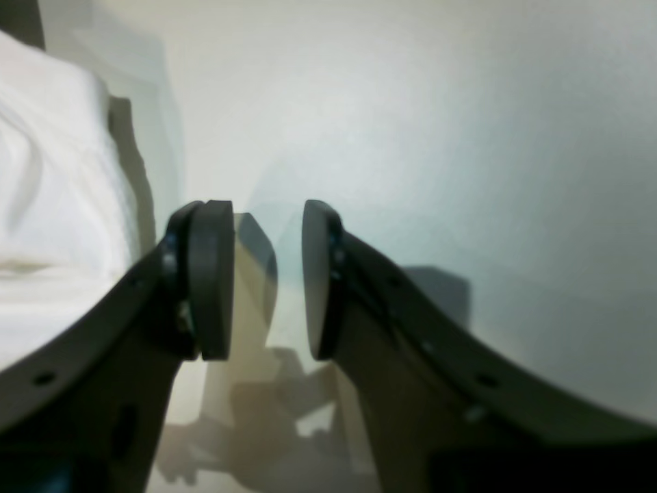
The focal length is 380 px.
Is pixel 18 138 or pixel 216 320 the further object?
pixel 18 138

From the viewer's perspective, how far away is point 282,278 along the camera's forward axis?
5.50 inches

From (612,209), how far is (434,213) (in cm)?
5.4

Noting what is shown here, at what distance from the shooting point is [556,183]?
0.13 metres

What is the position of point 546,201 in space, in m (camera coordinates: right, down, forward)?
(0.071, -0.015, 0.132)

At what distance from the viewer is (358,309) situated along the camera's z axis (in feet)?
0.27

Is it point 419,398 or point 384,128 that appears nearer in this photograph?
point 419,398

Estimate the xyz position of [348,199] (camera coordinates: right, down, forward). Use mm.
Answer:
(6, -17, 136)

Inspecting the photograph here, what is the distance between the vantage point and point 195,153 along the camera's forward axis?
139 mm

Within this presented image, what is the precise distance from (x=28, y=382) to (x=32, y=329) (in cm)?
9.9

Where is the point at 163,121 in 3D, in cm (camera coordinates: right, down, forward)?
(-6.4, -4.9, 13.9)

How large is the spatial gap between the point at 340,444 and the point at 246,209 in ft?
0.31

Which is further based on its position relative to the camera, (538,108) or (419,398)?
(538,108)

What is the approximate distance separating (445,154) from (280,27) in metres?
0.07

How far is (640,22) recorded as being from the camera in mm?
125

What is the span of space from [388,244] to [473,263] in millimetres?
29

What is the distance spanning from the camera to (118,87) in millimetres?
140

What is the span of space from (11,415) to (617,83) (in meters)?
0.17

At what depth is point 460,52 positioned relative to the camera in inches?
5.12

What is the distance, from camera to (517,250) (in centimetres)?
13.3

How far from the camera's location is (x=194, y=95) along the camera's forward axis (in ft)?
0.45
